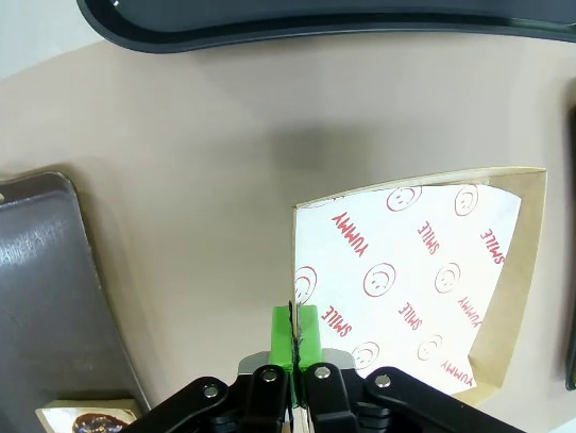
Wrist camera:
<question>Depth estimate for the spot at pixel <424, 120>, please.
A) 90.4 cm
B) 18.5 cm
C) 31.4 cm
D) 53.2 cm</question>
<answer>C</answer>
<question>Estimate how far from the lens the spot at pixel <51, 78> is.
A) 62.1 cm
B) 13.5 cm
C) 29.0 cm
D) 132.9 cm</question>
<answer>C</answer>
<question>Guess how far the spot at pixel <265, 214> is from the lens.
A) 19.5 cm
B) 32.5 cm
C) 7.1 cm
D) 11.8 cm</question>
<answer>B</answer>
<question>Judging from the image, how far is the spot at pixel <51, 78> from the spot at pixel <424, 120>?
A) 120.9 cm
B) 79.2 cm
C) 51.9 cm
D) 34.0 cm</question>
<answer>D</answer>
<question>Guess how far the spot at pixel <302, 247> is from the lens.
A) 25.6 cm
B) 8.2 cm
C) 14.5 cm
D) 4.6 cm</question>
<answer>C</answer>
